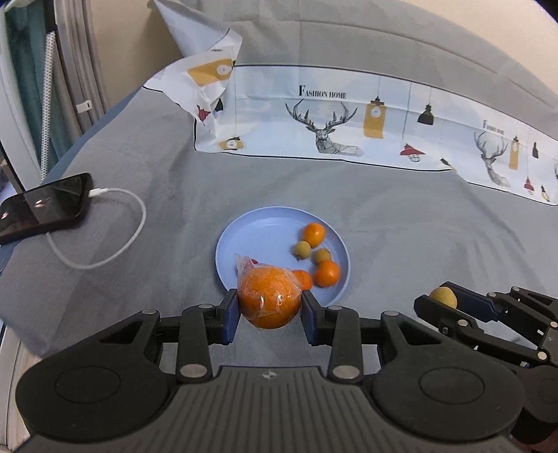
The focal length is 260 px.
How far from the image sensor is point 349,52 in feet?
1.699

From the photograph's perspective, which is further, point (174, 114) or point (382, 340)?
point (174, 114)

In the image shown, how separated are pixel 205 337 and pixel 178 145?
408mm

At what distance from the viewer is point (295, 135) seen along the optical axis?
2.077 ft

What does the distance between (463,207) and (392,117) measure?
0.313m

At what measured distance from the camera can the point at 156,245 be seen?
0.336 metres

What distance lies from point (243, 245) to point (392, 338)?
0.336 metres

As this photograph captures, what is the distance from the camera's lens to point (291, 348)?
0.307 m

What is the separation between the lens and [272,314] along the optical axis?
12.3 centimetres

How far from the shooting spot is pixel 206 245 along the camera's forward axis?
40.2cm

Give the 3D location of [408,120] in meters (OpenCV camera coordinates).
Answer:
(0.390, -0.323, 0.618)

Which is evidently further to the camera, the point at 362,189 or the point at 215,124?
the point at 215,124

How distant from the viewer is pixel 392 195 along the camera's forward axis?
0.515 metres

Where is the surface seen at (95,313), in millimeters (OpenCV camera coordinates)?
(-174, 80, 204)

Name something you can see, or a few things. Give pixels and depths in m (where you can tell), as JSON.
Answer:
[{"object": "black phone", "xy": [42, 206]}, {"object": "round blue plate", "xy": [258, 230], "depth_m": 0.419}, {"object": "grey sheet", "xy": [401, 223], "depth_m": 0.464}]

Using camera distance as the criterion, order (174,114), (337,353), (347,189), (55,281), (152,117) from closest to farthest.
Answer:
(337,353), (55,281), (152,117), (174,114), (347,189)

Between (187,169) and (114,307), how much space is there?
30.7 cm

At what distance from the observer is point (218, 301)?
1.115 ft
